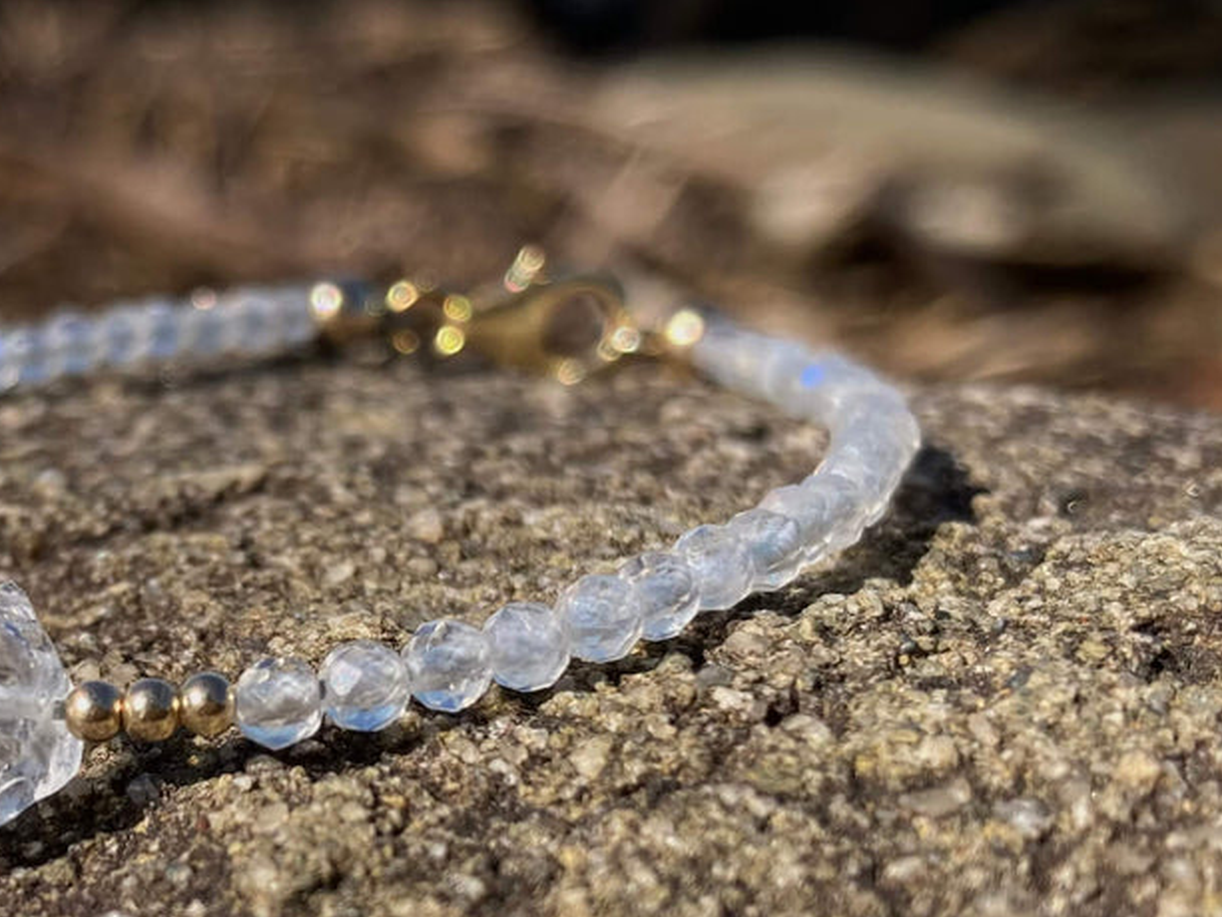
<question>In the real world, how long is the gold lobster clasp located at [507, 321]? A rough figure will do. Reply in plain English.</question>
<answer>Looks like 2 centimeters.</answer>
<question>Which of the bracelet located at [14, 670] and the gold lobster clasp located at [507, 321] is at the greater distance from the camera? Reply in plain English.</question>
<answer>The more distant is the gold lobster clasp.</answer>
